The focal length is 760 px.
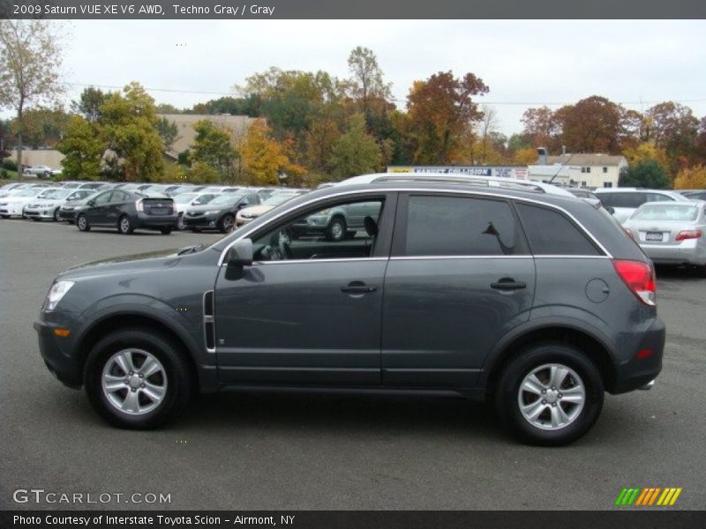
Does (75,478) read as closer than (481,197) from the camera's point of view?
Yes

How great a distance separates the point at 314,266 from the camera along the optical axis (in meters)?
5.47

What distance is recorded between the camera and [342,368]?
5.39 metres

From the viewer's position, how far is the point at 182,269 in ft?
18.0

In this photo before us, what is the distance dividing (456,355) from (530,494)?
1.14m

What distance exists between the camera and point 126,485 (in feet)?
15.0

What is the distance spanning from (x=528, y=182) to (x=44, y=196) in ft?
111

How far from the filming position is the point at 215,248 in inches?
221

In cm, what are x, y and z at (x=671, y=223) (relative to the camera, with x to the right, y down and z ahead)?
(642, -83, 1535)

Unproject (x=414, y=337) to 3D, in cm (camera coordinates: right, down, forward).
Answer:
(43, 51, 537)

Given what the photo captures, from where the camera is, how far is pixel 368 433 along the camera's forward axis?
5.68 meters

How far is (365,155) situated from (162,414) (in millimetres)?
60511

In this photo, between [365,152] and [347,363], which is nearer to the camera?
[347,363]

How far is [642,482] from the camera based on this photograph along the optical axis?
4820mm

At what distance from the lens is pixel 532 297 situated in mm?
5363

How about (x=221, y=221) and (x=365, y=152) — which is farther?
(x=365, y=152)

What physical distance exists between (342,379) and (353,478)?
2.71 ft

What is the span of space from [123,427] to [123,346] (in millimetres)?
598

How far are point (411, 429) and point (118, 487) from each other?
7.31 ft

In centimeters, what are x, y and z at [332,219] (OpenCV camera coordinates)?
(-16, -34, 573)

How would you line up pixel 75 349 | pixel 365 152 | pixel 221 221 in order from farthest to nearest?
pixel 365 152 → pixel 221 221 → pixel 75 349

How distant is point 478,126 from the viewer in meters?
79.4

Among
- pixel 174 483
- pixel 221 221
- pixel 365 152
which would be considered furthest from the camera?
pixel 365 152
